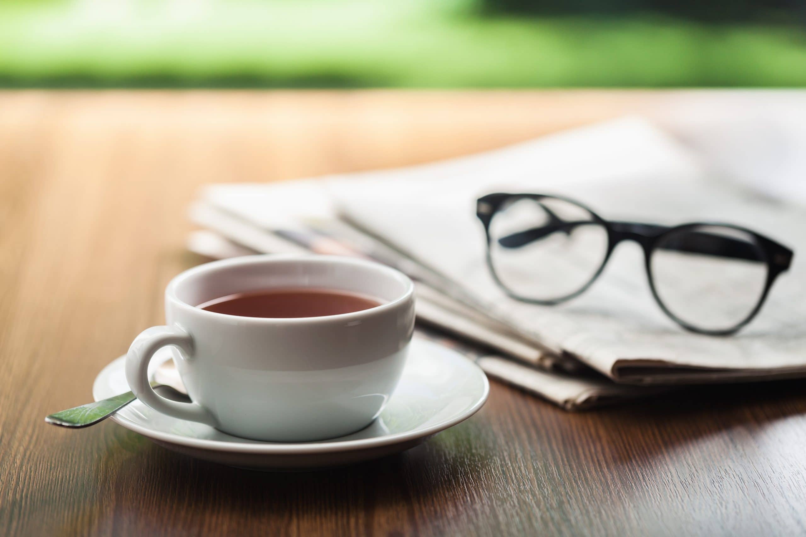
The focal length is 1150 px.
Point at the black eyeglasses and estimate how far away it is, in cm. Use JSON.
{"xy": [672, 256], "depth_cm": 61.8}
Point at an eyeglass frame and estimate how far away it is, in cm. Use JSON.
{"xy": [647, 243], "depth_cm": 55.2}
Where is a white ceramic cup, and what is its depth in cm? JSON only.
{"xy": [280, 349], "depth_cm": 39.3}
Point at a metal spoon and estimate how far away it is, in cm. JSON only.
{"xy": [118, 402], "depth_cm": 40.6}
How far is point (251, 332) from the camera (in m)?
0.393
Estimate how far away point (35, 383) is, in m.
0.467
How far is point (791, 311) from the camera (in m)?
0.545
